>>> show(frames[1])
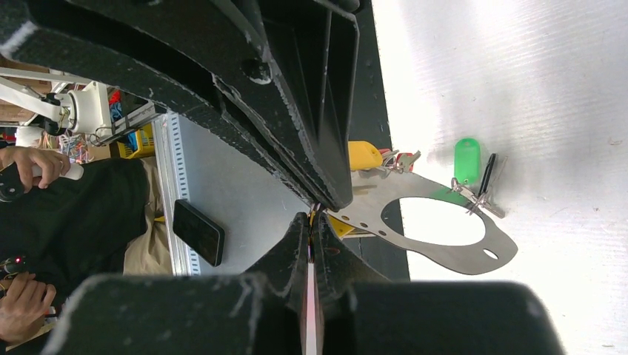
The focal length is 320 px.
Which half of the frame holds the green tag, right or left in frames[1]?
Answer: Right
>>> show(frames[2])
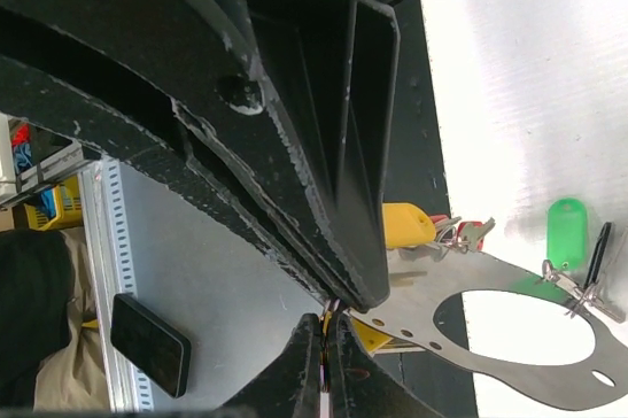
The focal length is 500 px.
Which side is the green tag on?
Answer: Right
